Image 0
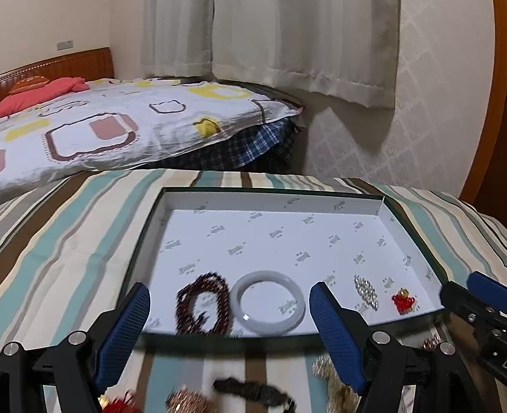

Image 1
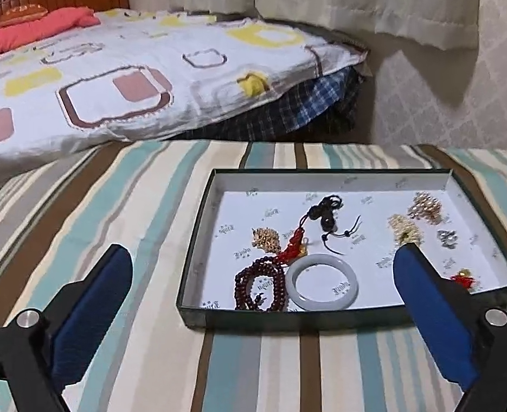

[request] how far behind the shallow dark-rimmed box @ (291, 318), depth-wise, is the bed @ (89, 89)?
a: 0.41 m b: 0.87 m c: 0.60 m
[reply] a
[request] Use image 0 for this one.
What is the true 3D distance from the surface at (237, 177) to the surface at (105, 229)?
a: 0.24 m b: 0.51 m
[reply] a
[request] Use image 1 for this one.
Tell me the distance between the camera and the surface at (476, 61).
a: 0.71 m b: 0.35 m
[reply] a
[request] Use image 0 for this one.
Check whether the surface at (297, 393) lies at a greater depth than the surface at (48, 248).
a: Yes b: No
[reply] b
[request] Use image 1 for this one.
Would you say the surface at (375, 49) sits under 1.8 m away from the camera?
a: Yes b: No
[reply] a
